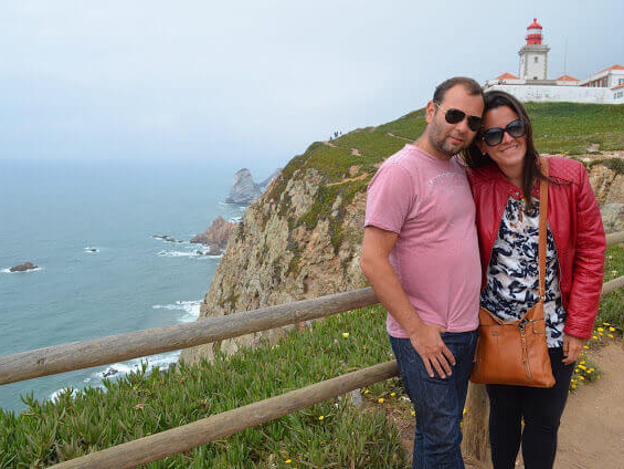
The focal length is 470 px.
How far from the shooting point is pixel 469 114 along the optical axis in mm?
2218

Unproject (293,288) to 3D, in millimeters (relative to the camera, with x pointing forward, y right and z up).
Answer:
(18548, -737, -2105)

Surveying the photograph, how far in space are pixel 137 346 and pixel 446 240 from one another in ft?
4.87

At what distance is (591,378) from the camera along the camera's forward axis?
16.0 ft

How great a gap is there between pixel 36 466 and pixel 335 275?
1405cm

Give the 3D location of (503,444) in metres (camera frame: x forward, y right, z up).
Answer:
(2.85, 1.15, -1.26)

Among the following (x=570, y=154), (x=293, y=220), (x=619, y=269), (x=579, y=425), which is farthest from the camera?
(x=293, y=220)

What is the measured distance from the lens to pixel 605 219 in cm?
1331

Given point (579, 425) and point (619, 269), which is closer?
point (579, 425)

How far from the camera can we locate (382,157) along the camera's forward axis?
26.6m

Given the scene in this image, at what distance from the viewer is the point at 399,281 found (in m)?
2.13

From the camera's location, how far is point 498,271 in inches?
96.2

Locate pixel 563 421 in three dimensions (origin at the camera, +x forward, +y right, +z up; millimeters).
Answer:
(4197, 2242, -1666)

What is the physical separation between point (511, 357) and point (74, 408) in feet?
11.5

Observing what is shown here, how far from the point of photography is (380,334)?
217 inches

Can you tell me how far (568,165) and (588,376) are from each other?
344 centimetres

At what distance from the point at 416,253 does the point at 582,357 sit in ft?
12.8

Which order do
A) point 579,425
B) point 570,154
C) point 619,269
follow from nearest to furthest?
1. point 579,425
2. point 619,269
3. point 570,154

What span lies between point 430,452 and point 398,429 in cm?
150

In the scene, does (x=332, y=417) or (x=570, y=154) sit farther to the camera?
(x=570, y=154)

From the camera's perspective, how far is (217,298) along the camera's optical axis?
92.5 feet

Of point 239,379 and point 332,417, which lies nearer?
point 332,417

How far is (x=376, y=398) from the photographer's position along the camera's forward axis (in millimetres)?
4468
